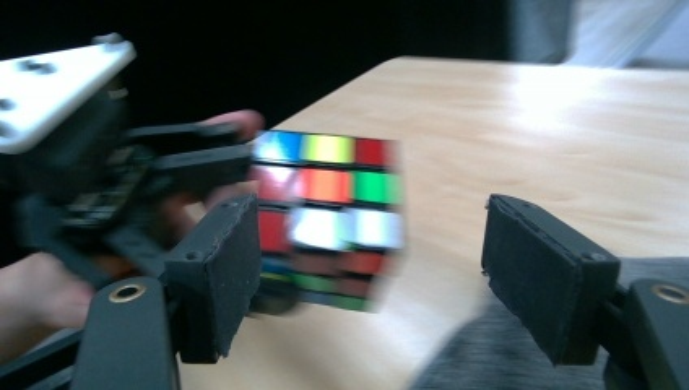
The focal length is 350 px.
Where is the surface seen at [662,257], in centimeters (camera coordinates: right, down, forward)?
(20.3, 3.9, 22.3)

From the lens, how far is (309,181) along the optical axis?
0.155m

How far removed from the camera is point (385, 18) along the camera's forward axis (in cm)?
135.3

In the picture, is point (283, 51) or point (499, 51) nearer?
point (283, 51)

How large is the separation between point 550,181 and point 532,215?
0.842 feet

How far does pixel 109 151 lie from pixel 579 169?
0.342 meters

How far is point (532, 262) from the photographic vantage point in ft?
0.256

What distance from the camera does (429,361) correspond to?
0.692 ft

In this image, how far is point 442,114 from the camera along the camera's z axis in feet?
1.454

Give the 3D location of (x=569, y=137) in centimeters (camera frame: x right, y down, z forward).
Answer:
(22.0, -5.7, 34.0)

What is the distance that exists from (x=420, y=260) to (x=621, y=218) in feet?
0.483

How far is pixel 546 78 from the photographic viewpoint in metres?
0.444

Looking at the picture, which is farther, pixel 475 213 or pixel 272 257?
pixel 475 213

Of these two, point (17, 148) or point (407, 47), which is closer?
point (17, 148)

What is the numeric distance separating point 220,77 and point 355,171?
0.979 metres

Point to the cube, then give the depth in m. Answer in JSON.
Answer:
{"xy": [329, 220], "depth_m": 0.144}

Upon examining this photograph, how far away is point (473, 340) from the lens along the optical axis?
0.206 metres

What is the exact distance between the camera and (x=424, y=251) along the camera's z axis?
28.0cm
